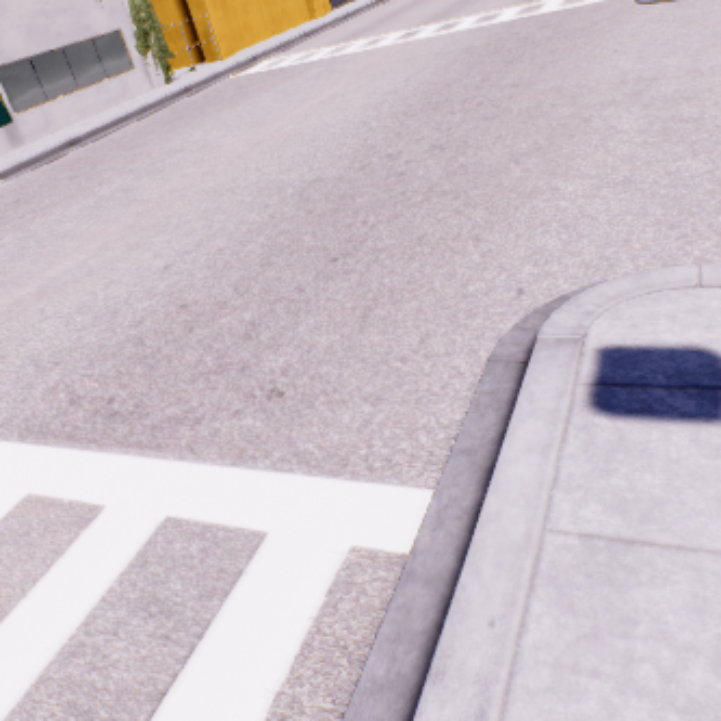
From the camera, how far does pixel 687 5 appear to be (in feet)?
52.3

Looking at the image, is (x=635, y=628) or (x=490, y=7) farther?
(x=490, y=7)

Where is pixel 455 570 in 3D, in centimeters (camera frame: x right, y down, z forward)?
(50, 109, 380)

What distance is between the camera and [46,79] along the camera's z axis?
21.7m

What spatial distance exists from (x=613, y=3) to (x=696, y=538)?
19.7 meters

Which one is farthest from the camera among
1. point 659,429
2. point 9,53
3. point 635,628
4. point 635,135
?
point 9,53

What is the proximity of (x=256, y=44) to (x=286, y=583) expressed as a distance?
3320cm

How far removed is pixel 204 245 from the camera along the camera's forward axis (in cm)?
946

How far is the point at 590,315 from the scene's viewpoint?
516cm

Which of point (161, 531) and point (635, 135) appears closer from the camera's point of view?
point (161, 531)

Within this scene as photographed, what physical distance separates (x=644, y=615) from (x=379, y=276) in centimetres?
472

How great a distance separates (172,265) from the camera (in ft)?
29.9

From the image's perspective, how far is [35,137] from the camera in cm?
2132

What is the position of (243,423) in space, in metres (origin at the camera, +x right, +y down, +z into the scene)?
(-0.94, 0.47, 5.56)

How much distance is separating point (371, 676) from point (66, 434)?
3.83 metres

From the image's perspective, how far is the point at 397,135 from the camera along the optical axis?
12.1 meters

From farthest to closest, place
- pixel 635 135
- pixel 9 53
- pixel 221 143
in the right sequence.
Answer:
pixel 9 53, pixel 221 143, pixel 635 135

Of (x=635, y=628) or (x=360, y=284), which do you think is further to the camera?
(x=360, y=284)

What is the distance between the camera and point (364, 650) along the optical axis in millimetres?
3612

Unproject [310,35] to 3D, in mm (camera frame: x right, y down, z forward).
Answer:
(-2379, -15503, 31541)

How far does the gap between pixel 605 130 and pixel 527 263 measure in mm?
4052

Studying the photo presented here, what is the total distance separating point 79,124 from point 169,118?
408 centimetres

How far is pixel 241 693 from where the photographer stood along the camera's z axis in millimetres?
3570
